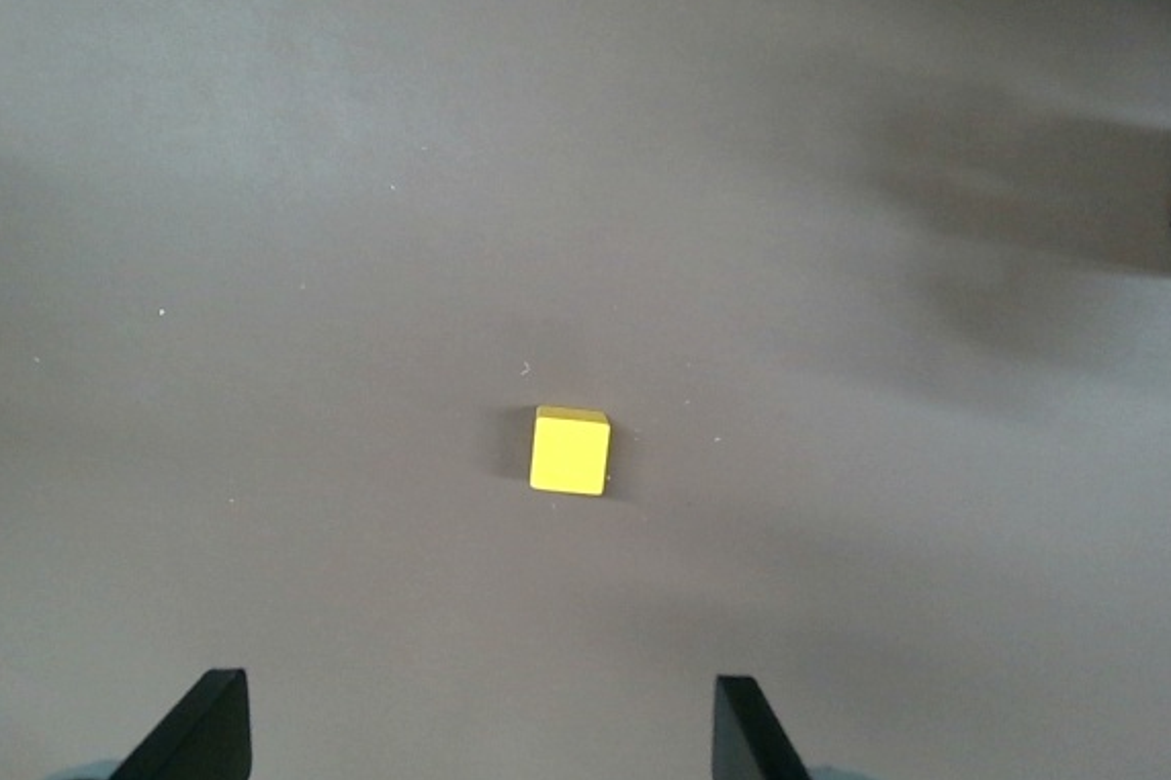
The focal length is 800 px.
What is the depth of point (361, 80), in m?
0.544
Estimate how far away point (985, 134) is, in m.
0.537
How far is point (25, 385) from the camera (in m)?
0.586
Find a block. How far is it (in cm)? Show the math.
Location: (570, 443)
Endpoints: (566, 493), (574, 409)
Size in the image = sqrt((574 - 566)**2 + (493 - 409)**2) = 84 px
Real size ~ 5.8 cm
Depth = focal length * real size / size in the image = 800 * 5.8 / 84 = 55.2 cm
